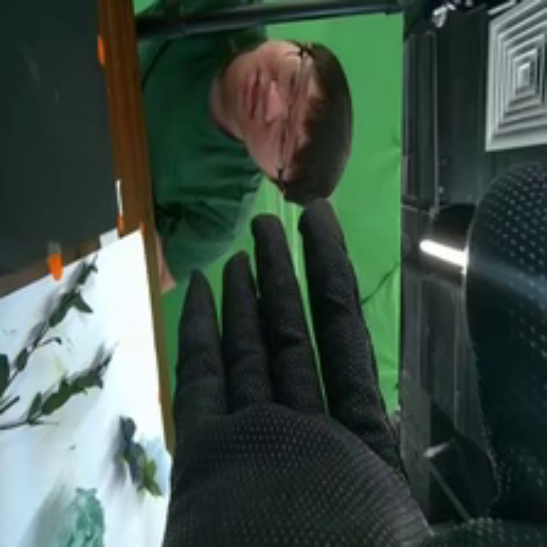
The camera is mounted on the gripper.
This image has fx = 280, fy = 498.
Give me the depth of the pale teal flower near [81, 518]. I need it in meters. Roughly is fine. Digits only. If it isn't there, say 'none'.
0.2

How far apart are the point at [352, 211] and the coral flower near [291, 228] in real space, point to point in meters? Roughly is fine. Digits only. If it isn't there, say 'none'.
none

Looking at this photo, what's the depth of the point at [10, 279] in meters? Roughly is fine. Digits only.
0.2

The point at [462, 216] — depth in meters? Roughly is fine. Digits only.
1.9

